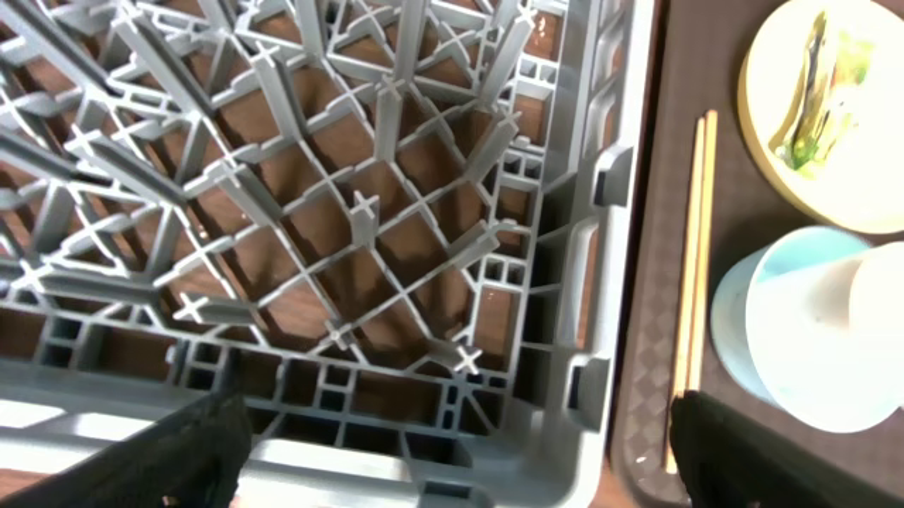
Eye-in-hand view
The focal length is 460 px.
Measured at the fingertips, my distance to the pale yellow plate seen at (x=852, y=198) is 39 centimeters.
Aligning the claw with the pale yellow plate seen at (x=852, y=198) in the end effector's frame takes 29 centimeters to the right and 4 centimeters down.
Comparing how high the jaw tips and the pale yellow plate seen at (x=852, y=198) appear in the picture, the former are lower.
